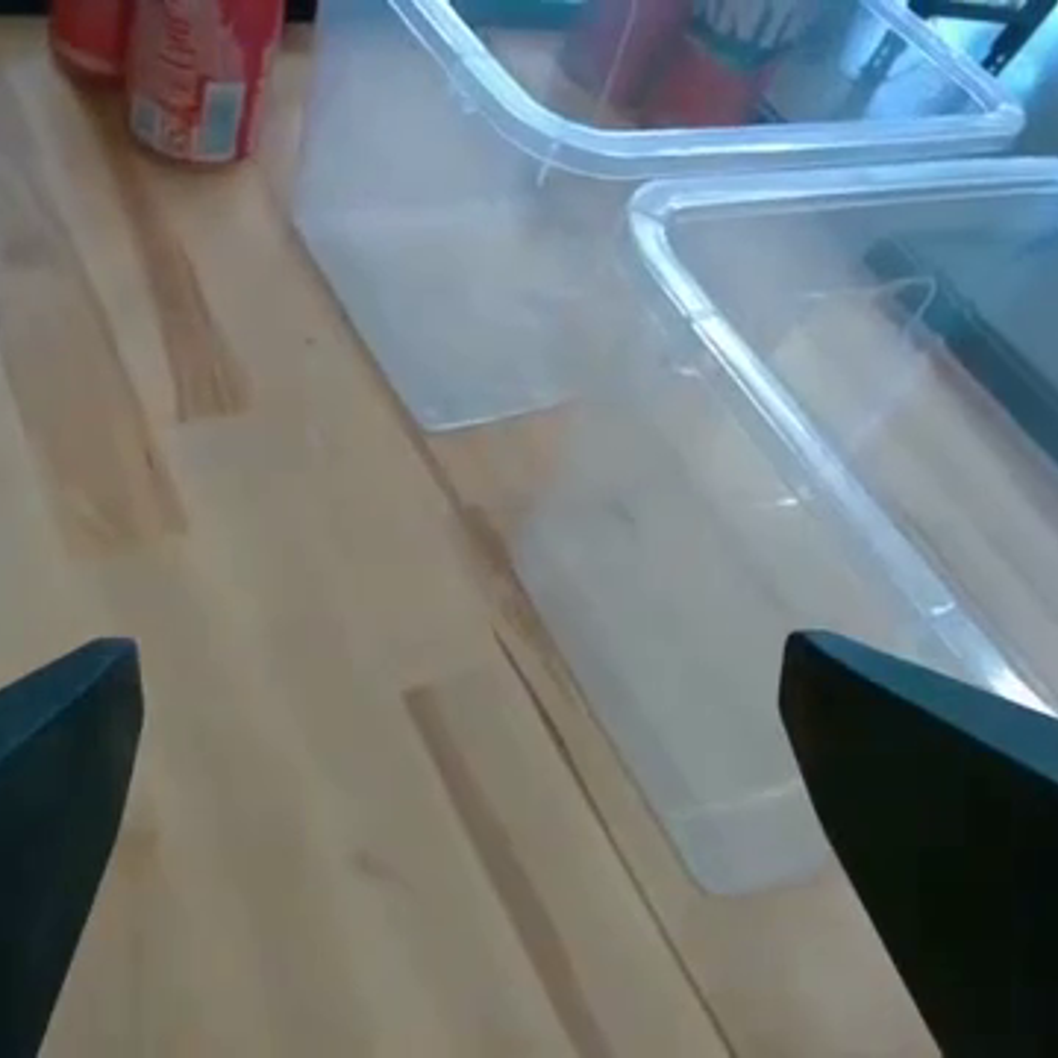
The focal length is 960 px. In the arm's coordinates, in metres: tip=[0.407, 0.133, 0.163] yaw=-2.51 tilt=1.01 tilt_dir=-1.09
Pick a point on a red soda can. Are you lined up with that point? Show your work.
Red soda can: pixel (201, 54)
Spot straight below the gripper: (270, 988)
Offset right in the image ≈ -0.067 m
Offset up in the image ≈ 0.352 m
Image right, in the arm's axes = (cos(yaw), sin(yaw)) = (cos(-2.51), sin(-2.51)) = (-0.807, -0.590)
Image up, in the arm's axes = (-sin(yaw), cos(yaw)) = (0.590, -0.807)
Move = offset right × image right + offset up × image up = -0.067 × (-0.807, -0.590) + 0.352 × (0.590, -0.807) = (0.262, -0.245) m
New position = tip + move = (0.407, 0.133) + (0.262, -0.245) = (0.669, -0.112) m
Length of the move = √(0.262² + (-0.245)²) = 0.359 m
Lined up (within 0.02 m)? 0.359 ≥ 0.02, so no
